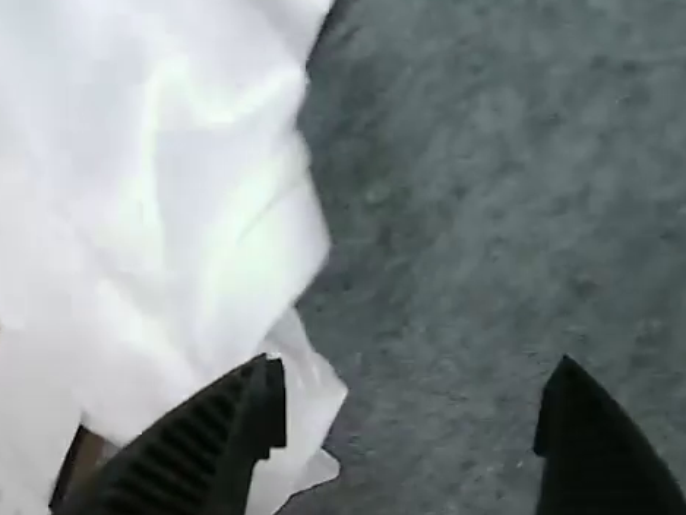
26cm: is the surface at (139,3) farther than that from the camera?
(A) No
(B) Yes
(A) No
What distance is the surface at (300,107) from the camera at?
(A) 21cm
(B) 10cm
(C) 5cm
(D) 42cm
(A) 21cm
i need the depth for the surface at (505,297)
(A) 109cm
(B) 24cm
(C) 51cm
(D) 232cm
(B) 24cm
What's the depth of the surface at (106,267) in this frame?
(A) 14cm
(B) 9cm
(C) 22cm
(C) 22cm
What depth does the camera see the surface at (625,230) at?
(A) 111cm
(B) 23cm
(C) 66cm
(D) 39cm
(B) 23cm
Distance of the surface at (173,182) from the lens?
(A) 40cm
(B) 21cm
(B) 21cm
